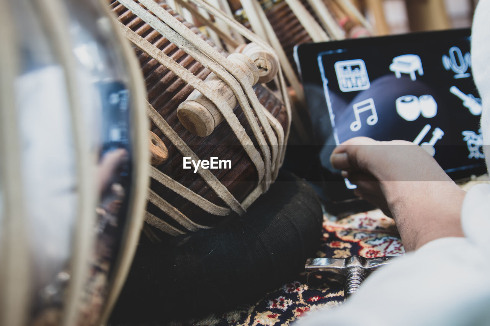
Say whether the spot at (55,62) sits closer to the lens than the silver metal tool does. Yes or no?
Answer: yes
Which is nearer in depth, the spot at (108,158) or the tablet device?
Answer: the spot at (108,158)
In terms of depth, which comes first from the camera: the spot at (188,244) or the spot at (73,101)?
Answer: the spot at (73,101)
What's the 3D distance the silver metal tool at (346,270) to the tablet device at (394,98)?
Answer: 23.7 centimeters
